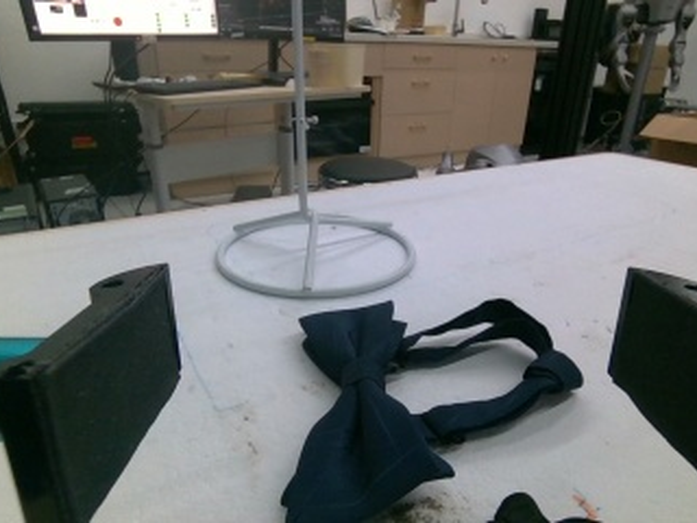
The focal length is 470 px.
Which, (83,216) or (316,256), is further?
(83,216)

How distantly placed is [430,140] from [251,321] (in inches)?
122.16

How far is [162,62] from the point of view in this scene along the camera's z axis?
2.243m

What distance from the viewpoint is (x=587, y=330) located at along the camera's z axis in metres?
0.250

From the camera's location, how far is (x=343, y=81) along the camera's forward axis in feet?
5.426

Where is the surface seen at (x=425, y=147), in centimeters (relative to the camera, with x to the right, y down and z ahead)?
(51.8, -76.8, 317.8)

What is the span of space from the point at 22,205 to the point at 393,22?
2581 millimetres

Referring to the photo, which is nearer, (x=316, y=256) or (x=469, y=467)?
(x=469, y=467)

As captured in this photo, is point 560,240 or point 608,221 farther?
point 608,221

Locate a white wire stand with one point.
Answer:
(314,256)

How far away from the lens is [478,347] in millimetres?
233

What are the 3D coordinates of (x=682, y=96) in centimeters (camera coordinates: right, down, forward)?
(266.3, -131.1, 374.4)

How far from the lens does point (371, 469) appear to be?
147 mm

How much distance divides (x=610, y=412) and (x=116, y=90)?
1.648m

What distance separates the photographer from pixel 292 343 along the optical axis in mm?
234

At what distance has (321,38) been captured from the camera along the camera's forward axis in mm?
1900

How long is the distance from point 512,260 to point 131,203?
249.1 centimetres

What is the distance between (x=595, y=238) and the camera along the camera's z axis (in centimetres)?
37.2
